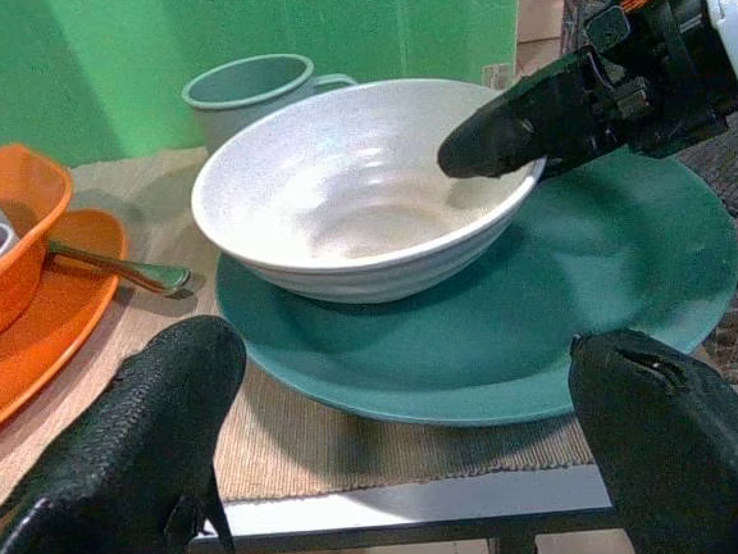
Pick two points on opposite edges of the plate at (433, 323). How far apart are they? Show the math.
Real span ≈ 19.1 cm
Edges: (264, 368), (737, 244)
Span in pixels = √((737 - 264)² + (368 - 244)²) = 489 px
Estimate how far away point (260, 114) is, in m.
0.294
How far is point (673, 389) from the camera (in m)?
0.072
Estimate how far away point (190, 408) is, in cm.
7.6
